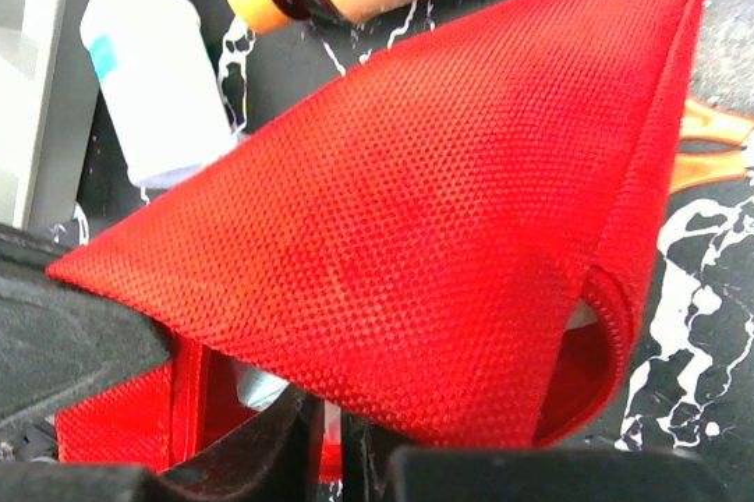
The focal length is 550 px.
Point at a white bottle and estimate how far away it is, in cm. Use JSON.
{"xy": [141, 34], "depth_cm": 20.3}
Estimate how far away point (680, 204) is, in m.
0.166
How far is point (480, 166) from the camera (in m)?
0.089
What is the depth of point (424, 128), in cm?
9.0
